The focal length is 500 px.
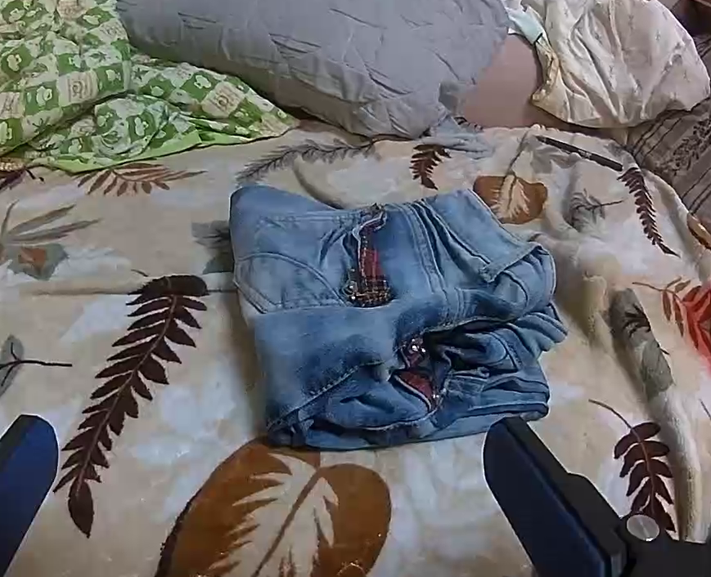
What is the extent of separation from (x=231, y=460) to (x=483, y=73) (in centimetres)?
73.8

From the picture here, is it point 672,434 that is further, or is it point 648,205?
point 648,205

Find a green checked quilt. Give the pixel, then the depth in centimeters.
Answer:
(1, 74), 47.8 centimeters

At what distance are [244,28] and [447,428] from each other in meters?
0.55

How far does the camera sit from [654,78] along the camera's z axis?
28.08 inches

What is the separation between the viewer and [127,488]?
23.7cm

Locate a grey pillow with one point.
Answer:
[303, 1]

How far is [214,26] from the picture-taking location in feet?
1.91

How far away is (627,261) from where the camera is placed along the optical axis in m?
0.52

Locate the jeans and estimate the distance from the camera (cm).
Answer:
(393,319), 26.9 cm

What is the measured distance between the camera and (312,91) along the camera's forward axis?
0.62 metres

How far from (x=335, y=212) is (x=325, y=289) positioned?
0.332 feet

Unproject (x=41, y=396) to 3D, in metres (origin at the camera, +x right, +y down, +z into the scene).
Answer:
(-0.194, 0.071, 0.265)

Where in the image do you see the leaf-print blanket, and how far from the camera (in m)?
[25, 369], 0.278 m

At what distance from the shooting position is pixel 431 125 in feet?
2.14

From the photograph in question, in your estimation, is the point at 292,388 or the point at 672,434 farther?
the point at 672,434

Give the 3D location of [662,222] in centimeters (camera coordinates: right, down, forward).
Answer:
(43.3, -8.6, 60.3)

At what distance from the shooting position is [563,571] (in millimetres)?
77

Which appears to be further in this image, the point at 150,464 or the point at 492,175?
the point at 492,175

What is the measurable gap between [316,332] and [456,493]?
125mm

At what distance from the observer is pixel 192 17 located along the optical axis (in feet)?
1.90
